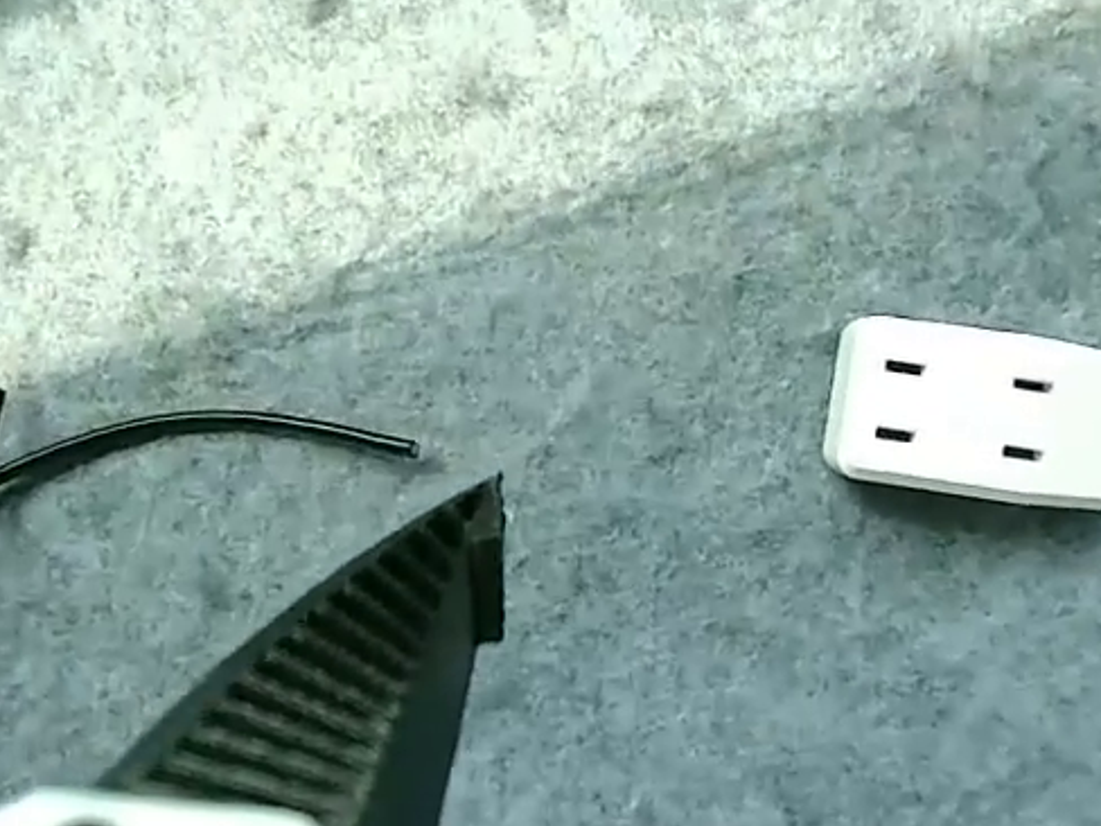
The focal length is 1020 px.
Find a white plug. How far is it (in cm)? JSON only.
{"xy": [953, 409], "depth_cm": 18.1}
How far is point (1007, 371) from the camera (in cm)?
18.0
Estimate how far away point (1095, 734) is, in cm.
18.0
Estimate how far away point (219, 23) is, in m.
0.212
